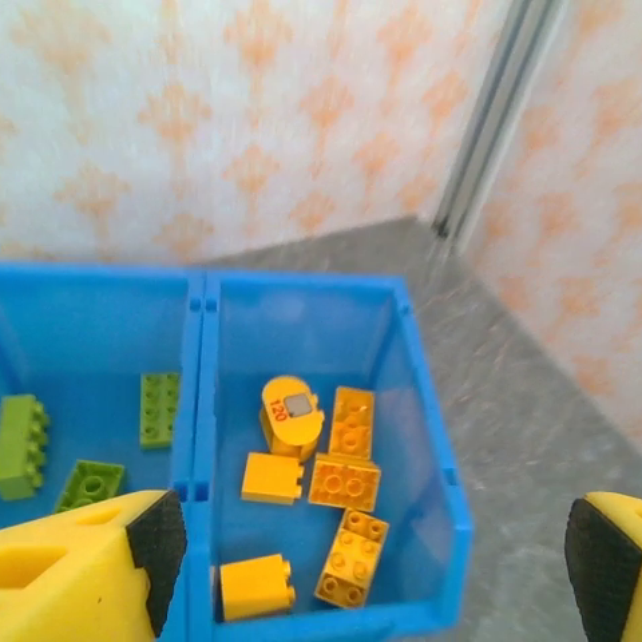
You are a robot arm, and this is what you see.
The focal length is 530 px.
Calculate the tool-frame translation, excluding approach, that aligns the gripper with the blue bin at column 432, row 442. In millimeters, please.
Aligning the claw with the blue bin at column 432, row 442 in the tool frame takes 35 millimetres right and 137 millimetres down.
